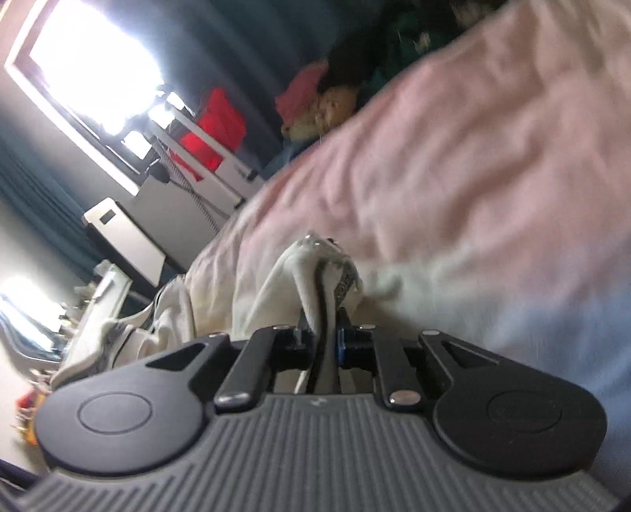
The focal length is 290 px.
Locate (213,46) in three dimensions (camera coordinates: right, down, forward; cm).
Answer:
(-46.6, -88.0, 97.4)

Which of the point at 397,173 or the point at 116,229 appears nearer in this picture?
the point at 397,173

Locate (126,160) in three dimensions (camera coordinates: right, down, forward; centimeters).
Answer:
(-109.2, -50.1, 131.5)

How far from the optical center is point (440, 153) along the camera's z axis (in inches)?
7.19

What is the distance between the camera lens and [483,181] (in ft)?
0.490

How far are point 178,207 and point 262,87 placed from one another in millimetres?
729

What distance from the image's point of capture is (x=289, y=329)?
10.0 centimetres

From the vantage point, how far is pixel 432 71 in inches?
9.29

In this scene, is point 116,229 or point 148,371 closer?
point 148,371

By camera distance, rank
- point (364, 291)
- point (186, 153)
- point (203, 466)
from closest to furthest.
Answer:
point (203, 466), point (364, 291), point (186, 153)

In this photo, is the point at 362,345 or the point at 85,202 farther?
the point at 85,202

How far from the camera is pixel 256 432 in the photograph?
4.5 cm

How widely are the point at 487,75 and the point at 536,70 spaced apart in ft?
0.158

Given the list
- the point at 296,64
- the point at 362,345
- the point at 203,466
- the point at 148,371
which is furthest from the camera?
the point at 296,64

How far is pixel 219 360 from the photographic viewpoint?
0.243 feet

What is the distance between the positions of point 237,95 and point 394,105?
107.1 centimetres

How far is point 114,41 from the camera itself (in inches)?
34.30

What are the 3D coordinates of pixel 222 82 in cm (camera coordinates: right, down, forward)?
(-42.2, -71.8, 104.9)

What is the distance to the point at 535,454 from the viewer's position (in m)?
0.033

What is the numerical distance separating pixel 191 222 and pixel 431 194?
4.750ft

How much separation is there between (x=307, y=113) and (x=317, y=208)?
2.914 feet

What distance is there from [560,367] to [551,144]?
12.7 cm

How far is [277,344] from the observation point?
0.295 feet
